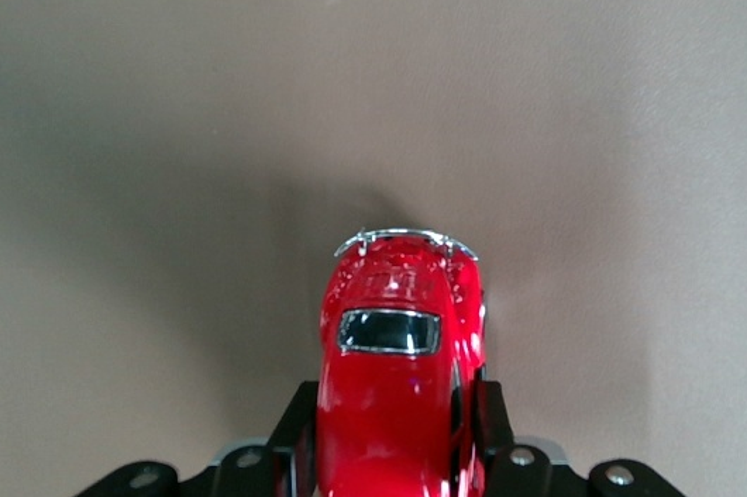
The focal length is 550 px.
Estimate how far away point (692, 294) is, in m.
0.141
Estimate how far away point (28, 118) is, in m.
0.185
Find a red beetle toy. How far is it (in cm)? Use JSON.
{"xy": [402, 324], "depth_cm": 12.6}
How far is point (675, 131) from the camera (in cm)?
13.8
